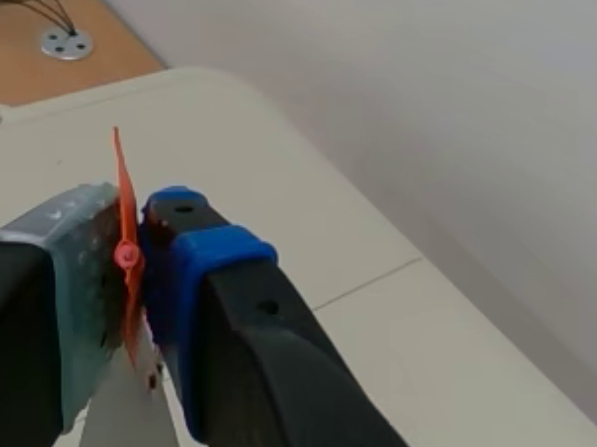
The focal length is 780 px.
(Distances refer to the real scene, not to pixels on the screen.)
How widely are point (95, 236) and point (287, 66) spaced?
2.514 feet

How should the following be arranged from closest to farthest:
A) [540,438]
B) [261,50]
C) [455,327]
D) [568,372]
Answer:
[540,438]
[455,327]
[568,372]
[261,50]

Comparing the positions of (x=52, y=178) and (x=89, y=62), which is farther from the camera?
(x=89, y=62)

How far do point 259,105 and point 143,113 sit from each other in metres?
0.10

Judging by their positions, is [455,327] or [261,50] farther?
[261,50]

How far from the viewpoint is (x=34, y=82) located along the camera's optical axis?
0.95m

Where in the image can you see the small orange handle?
(127, 232)

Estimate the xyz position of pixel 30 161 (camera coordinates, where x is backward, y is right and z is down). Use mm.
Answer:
(-564, -202, -47)

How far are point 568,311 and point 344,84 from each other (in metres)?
0.30

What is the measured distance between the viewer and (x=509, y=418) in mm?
512

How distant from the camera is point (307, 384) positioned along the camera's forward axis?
2.99 inches

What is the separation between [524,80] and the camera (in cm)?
64.5

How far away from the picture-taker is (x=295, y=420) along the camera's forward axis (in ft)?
0.23

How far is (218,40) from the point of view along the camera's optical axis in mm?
935

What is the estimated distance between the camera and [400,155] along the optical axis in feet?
2.55

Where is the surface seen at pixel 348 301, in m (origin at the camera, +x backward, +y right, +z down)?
(-0.547, 0.034, 0.054)

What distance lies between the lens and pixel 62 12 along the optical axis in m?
1.06

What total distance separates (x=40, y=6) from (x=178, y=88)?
0.52 meters
